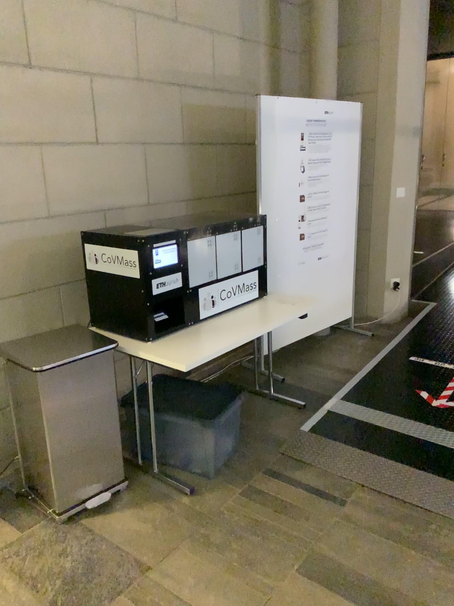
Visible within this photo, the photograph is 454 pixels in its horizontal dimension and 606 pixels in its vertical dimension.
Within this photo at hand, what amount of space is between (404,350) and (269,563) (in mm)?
2337

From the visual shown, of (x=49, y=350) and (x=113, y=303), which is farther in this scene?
(x=49, y=350)

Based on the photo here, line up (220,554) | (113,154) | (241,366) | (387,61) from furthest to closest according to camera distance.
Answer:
(387,61) → (241,366) → (113,154) → (220,554)

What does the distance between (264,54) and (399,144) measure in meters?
1.38

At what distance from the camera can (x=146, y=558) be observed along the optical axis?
2.03m

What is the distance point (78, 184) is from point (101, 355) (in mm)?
1196

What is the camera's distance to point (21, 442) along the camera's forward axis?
2.63m

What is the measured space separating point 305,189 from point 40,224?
6.29 ft

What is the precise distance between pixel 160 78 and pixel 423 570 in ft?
10.3

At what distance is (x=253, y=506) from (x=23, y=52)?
99.5 inches

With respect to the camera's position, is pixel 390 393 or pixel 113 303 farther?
pixel 390 393

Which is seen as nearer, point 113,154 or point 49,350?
point 49,350

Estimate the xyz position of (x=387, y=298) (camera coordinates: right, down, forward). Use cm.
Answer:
(151, 2, 469)

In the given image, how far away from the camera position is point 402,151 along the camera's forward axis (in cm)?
434

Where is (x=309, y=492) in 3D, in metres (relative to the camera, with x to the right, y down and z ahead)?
(0.40, 0.93, 2.40)

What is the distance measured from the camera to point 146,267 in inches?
94.4

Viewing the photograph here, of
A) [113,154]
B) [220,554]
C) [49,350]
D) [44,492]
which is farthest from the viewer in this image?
[113,154]

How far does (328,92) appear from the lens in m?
4.03

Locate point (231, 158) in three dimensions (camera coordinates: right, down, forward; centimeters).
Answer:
(5, -113, 415)

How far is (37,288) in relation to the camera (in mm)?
2861

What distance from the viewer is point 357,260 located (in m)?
4.56

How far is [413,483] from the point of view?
2.42m

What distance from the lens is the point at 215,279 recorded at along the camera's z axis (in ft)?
9.12
